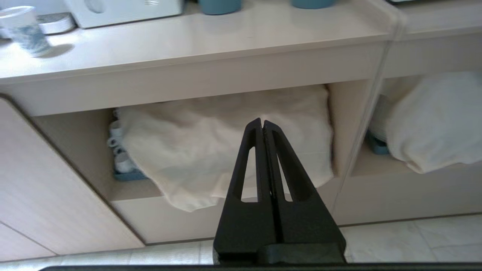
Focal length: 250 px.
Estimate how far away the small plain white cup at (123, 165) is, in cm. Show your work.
Actual size: about 7.2 cm
Edge pixels: (120, 153), (126, 172)
Apparent size = sqrt((126 - 120)^2 + (172 - 153)^2) = 20 px
Distance = focal length * actual size / apparent size = 250 * 7.2 / 20 = 90.0 cm
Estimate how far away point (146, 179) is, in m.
0.886
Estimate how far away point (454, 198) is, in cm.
96.0
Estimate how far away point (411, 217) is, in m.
1.064
